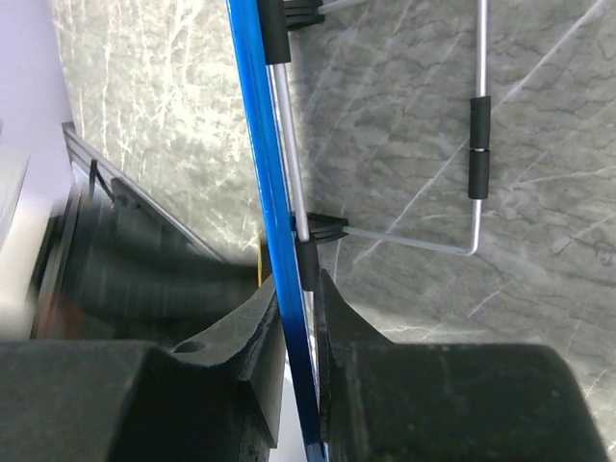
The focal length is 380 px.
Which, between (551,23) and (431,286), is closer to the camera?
(551,23)

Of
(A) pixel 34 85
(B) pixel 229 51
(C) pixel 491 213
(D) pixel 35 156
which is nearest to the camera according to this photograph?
(C) pixel 491 213

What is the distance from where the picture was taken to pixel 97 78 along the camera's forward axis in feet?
1.70

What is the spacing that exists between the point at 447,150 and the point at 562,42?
73 millimetres

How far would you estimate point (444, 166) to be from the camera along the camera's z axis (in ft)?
0.73

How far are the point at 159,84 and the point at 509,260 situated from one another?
0.39m

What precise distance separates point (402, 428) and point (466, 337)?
0.25m

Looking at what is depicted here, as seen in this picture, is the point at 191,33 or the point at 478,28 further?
the point at 191,33

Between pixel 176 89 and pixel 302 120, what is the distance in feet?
0.60

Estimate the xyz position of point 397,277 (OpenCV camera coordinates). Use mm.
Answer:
(59, 35, 276)

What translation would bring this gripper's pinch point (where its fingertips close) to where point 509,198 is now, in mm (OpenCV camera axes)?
(111, -35, 55)

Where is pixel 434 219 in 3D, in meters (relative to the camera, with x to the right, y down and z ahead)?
(0.075, -0.006, 0.240)

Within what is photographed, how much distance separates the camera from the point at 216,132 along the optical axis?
369 mm

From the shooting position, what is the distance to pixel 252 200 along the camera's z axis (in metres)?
0.37

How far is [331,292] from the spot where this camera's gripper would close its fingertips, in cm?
3.6

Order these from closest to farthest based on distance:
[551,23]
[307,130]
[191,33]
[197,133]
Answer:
[551,23] → [307,130] → [191,33] → [197,133]

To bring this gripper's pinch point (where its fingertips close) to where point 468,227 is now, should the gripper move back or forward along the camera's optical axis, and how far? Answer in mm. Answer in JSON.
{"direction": "forward", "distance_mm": 77}

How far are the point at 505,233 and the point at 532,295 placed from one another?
0.04m

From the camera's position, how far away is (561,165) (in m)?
0.18

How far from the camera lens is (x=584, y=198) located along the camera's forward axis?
0.18 m

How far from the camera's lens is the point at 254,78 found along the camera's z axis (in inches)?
3.10

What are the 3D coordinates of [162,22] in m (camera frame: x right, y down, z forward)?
(-0.152, -0.204, 0.369)

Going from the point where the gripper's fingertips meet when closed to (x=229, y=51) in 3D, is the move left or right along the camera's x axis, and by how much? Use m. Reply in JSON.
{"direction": "left", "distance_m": 0.067}

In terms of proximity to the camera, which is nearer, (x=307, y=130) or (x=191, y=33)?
(x=307, y=130)

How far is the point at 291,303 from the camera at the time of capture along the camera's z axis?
3.82 inches

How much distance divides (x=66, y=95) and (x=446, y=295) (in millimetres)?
721

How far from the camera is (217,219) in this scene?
16.74 inches
